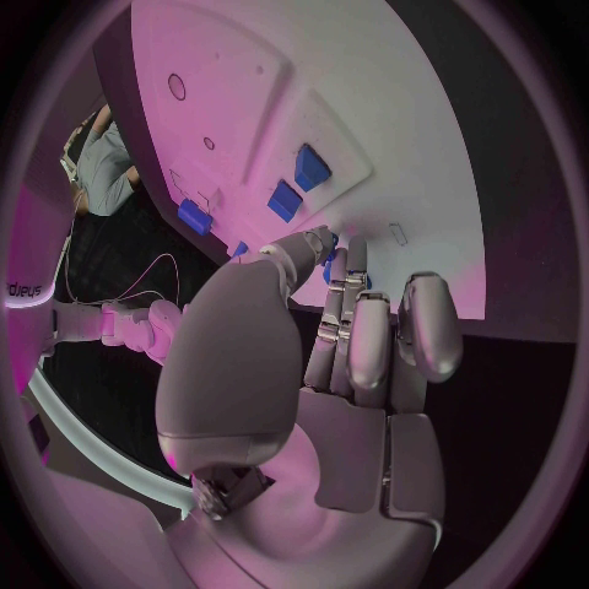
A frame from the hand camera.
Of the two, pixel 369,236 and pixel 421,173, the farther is pixel 369,236.
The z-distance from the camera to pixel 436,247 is 9.7 centimetres.
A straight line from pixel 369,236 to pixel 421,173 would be 6.3 centimetres long.
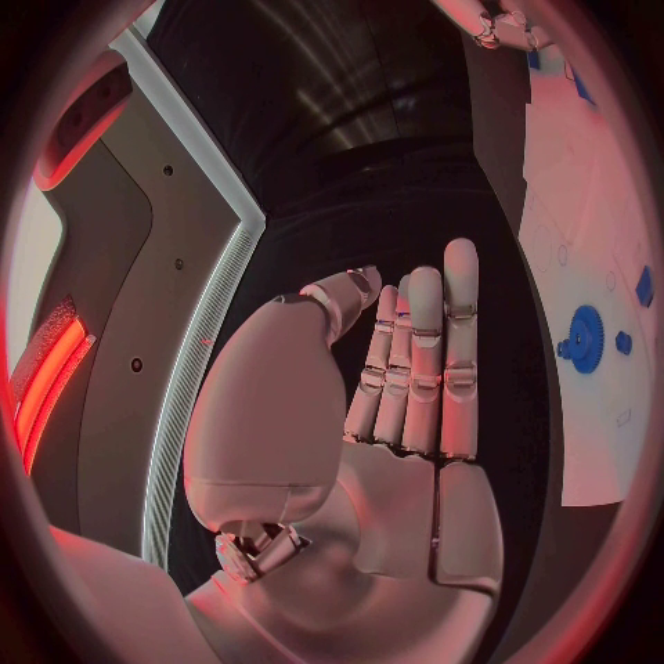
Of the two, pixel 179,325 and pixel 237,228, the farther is pixel 237,228.
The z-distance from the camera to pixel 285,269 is 134.2 centimetres.
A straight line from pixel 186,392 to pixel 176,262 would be 83.3 centimetres long.
